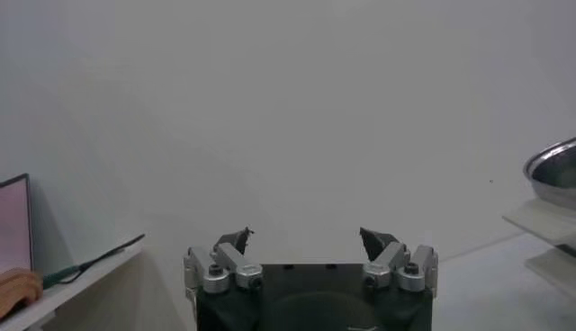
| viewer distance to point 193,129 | 620 mm. |
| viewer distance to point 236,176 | 632 mm. |
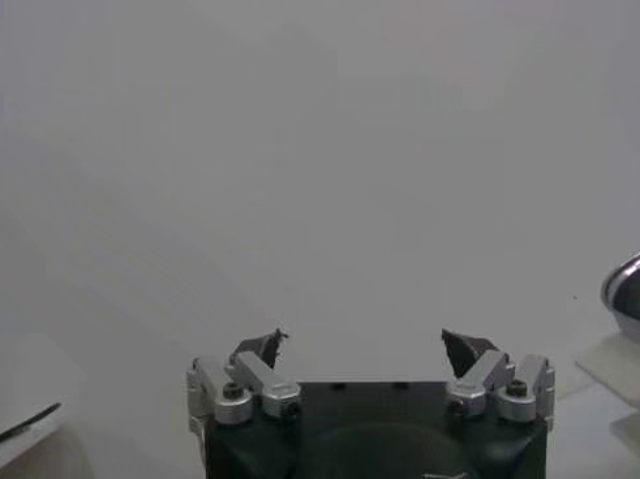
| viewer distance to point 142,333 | 624 mm. |
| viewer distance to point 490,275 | 612 mm. |
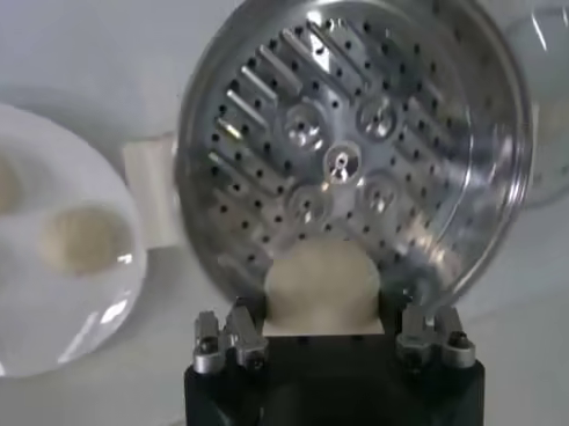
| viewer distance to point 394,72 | 352 mm. |
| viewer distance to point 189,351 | 546 mm. |
